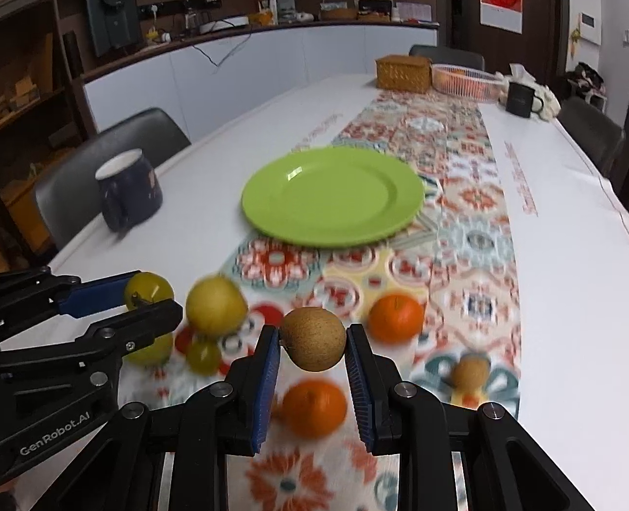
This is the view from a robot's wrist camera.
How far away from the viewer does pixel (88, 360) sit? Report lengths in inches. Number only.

3.1

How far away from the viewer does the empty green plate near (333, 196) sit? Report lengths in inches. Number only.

14.1

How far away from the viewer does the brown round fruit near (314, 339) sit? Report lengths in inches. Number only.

4.1

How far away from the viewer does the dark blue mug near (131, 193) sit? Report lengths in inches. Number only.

13.1

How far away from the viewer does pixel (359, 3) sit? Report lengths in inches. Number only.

59.3

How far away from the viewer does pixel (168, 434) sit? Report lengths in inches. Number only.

2.4

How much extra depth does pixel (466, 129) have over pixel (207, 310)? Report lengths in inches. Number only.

13.1

